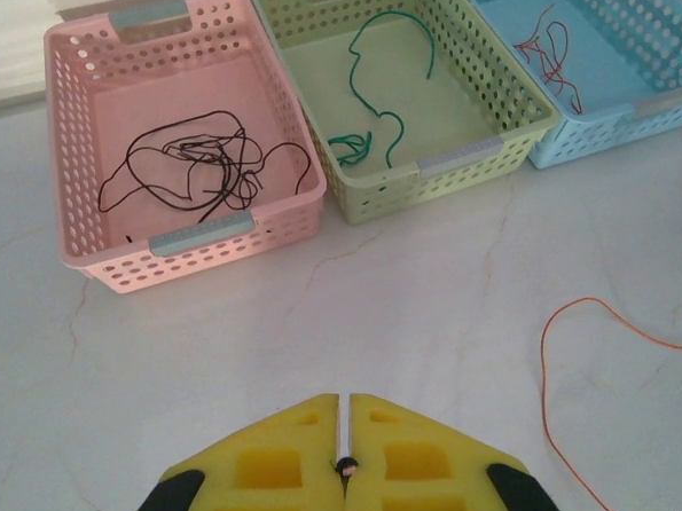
> At what distance from the camera does the point at 628,268 appear? (Unit: mm) Answer in a sentence.
The image puts the point at 628,268 at a depth of 416mm.
> How far apart, point to point, are the point at 456,388 and the point at 628,268? (Unit: mm) Answer in a sentence.
Taking depth into account, the point at 456,388 and the point at 628,268 are 204mm apart.
> Report the depth value at the point at 382,250. (Unit: mm) Answer in a sentence.
In camera coordinates, the point at 382,250 has a depth of 426mm.
